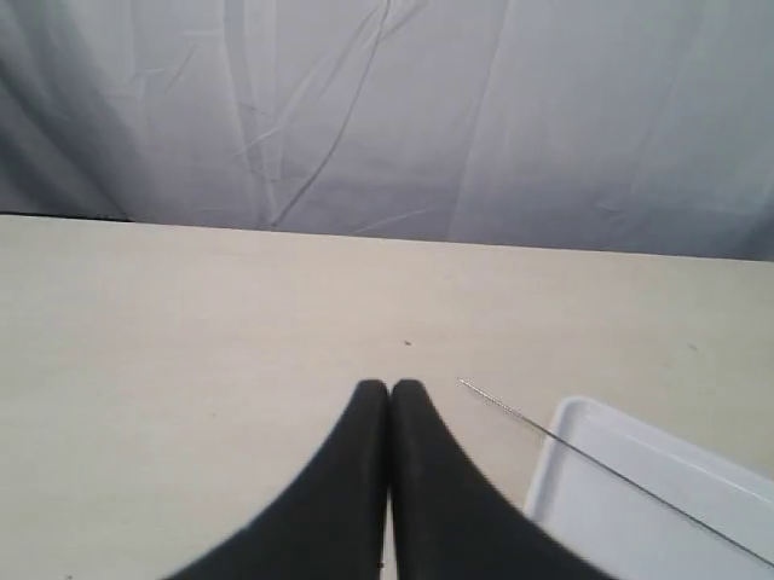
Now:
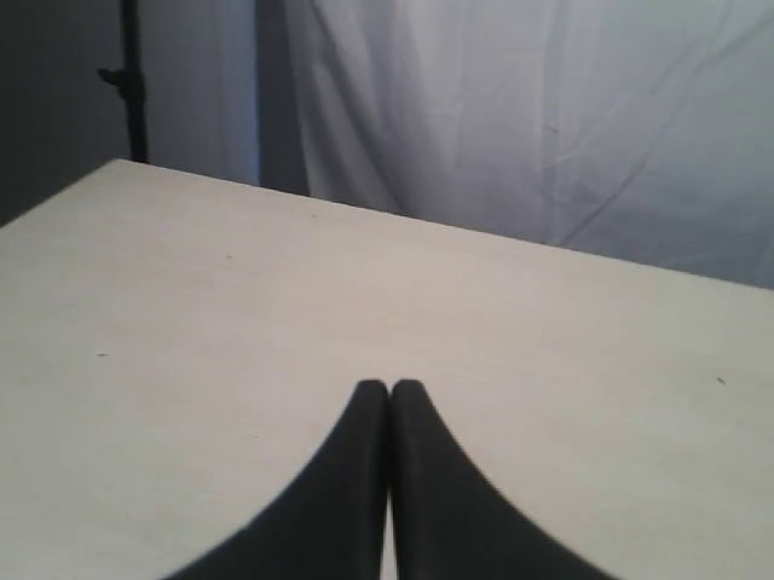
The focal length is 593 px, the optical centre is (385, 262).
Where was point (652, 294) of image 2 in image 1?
[354, 268]
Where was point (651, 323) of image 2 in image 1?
[351, 299]
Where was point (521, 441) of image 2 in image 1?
[215, 465]
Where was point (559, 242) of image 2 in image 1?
[276, 219]
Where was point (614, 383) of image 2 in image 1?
[314, 373]
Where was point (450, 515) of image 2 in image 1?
on the gripper
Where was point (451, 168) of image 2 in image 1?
[148, 152]
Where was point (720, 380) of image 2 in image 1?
[408, 345]
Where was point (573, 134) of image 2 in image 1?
[270, 110]
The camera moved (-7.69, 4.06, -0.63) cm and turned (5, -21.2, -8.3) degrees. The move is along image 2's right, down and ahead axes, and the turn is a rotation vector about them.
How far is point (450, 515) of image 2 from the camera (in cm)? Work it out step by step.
In image 1: it moves with the camera, so can't triangulate
Estimated depth ~ 7.2 cm
